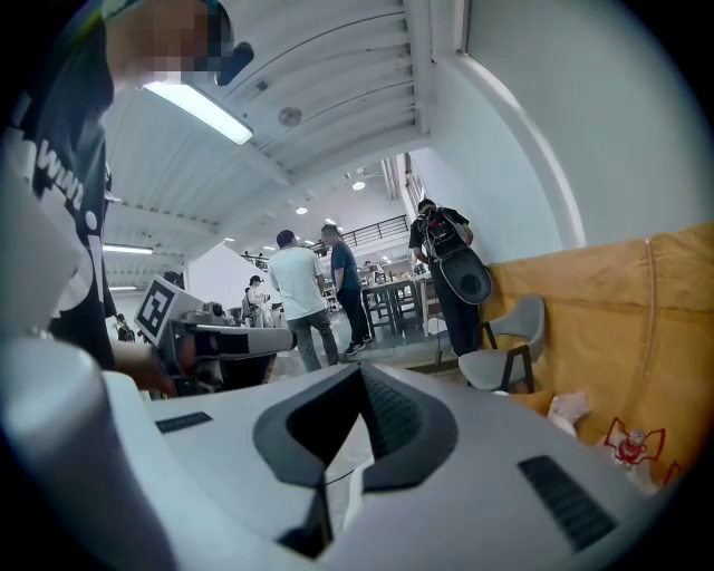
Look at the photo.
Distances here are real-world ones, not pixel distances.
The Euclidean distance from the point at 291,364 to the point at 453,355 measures 224 centimeters.
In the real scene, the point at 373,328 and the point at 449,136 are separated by 261 centimeters, point to point.
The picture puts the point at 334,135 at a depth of 163 centimeters.
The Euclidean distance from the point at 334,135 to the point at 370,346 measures 272 centimeters.
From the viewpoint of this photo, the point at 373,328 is 255 centimeters away.
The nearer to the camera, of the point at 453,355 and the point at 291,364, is the point at 453,355.
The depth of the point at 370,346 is 216 centimeters.
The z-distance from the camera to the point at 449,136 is 120 centimeters.
